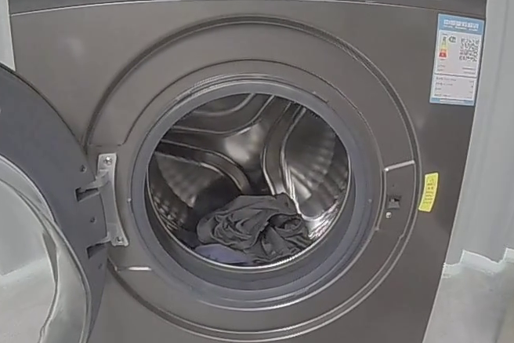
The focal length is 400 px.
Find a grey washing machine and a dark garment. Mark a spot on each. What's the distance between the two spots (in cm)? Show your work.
Grey washing machine: at (278, 89), depth ≈ 48.1 cm
Dark garment: at (263, 227), depth ≈ 69.1 cm
Difference across the image ≈ 17.6 cm
Depth difference = 69.1 - 48.1 = 21.0 cm
Straight-line distance = √(difference across the image² + depth difference²) = √(17.6² + 21.0²) = 27.4 cm
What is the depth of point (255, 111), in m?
0.771
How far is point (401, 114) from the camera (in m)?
0.498
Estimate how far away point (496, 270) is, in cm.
124.1
